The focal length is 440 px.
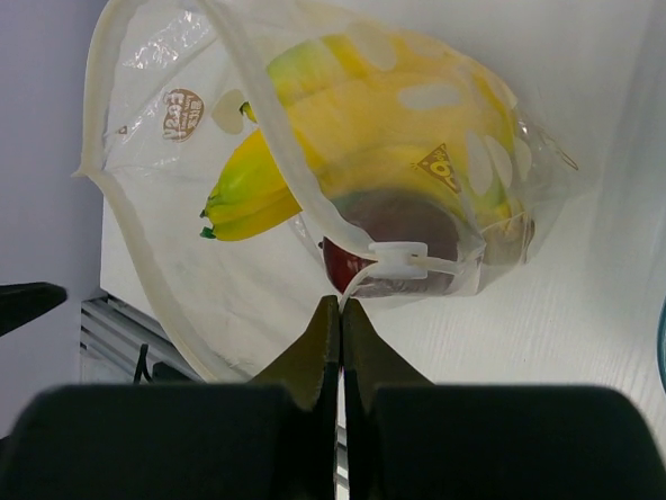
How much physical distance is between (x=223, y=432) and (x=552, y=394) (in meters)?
0.03

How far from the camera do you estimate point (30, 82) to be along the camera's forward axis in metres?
0.59

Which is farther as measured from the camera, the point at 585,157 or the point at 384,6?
the point at 384,6

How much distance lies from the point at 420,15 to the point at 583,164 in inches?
6.70

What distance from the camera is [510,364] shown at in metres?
0.33

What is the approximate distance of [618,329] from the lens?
0.28 metres

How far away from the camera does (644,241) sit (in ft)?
0.88

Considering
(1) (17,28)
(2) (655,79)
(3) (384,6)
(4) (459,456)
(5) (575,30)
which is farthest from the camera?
(1) (17,28)

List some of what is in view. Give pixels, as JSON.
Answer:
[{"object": "zipper strip", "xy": [260, 110]}]

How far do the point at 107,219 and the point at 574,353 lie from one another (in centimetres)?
61.4

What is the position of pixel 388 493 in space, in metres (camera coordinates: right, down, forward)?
(0.004, 0.017, 0.031)

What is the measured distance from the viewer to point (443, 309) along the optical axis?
353 mm

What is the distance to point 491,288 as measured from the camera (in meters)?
0.33

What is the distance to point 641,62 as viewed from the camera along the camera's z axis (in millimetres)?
262

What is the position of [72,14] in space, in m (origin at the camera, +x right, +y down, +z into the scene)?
(-0.353, -0.320, 0.602)

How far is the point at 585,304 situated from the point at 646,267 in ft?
0.14

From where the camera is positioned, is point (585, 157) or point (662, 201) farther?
point (585, 157)

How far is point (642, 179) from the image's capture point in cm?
26.7
